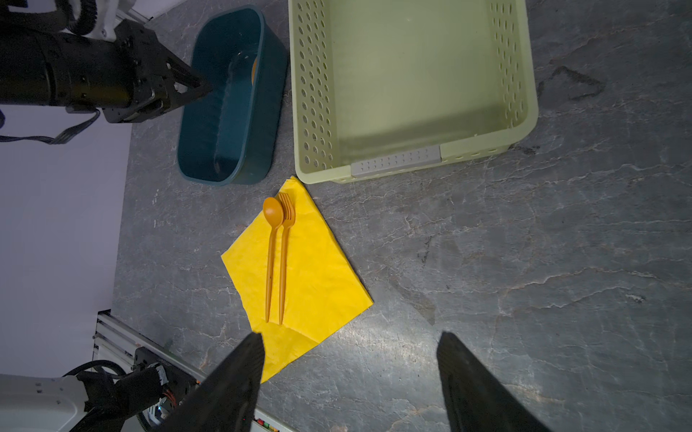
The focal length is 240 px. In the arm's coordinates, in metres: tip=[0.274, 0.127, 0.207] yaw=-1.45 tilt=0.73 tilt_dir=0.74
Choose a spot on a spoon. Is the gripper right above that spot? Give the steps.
Spoon: at (272, 209)
Where the gripper would land: (427, 274)
Error right in the picture: about -0.214 m
Error up in the picture: about 0.076 m
Picture right, in the arm's axes = (cos(yaw), sin(yaw)) = (cos(-1.45), sin(-1.45)) = (0.121, -0.993)
Picture up, in the arm's axes = (-sin(yaw), cos(yaw)) = (0.993, 0.121)
Move = error right * picture right + error up * picture up = -0.214 * (0.121, -0.993) + 0.076 * (0.993, 0.121) = (0.050, 0.222) m
Target = tip + move = (0.274, 0.127) + (0.050, 0.222) = (0.324, 0.349) m
Distance to move = sqrt(0.050^2 + 0.222^2) = 0.228 m
Lined up (within 0.02 m)? 0.228 >= 0.02, so no
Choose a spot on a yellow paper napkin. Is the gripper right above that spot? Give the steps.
Yellow paper napkin: at (328, 297)
Where the gripper would land: (427, 274)
Error right in the picture: about -0.126 m
Error up in the picture: about -0.036 m
Picture right, in the arm's axes = (cos(yaw), sin(yaw)) = (cos(-1.45), sin(-1.45)) = (0.121, -0.993)
Picture up, in the arm's axes = (-sin(yaw), cos(yaw)) = (0.993, 0.121)
Move = error right * picture right + error up * picture up = -0.126 * (0.121, -0.993) + (-0.036) * (0.993, 0.121) = (-0.051, 0.121) m
Target = tip + move = (0.274, 0.127) + (-0.051, 0.121) = (0.223, 0.248) m
Distance to move = sqrt((-0.051)^2 + 0.121^2) = 0.131 m
Lined up (within 0.02 m)? 0.131 >= 0.02, so no
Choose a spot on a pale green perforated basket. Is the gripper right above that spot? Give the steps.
Pale green perforated basket: at (412, 75)
Where the gripper would land: (427, 274)
Error right in the picture: about -0.009 m
Error up in the picture: about 0.218 m
Picture right, in the arm's axes = (cos(yaw), sin(yaw)) = (cos(-1.45), sin(-1.45)) = (0.121, -0.993)
Picture up, in the arm's axes = (-sin(yaw), cos(yaw)) = (0.993, 0.121)
Move = error right * picture right + error up * picture up = -0.009 * (0.121, -0.993) + 0.218 * (0.993, 0.121) = (0.215, 0.035) m
Target = tip + move = (0.274, 0.127) + (0.215, 0.035) = (0.489, 0.162) m
Distance to move = sqrt(0.215^2 + 0.035^2) = 0.218 m
Lined up (within 0.02 m)? 0.218 >= 0.02, so no
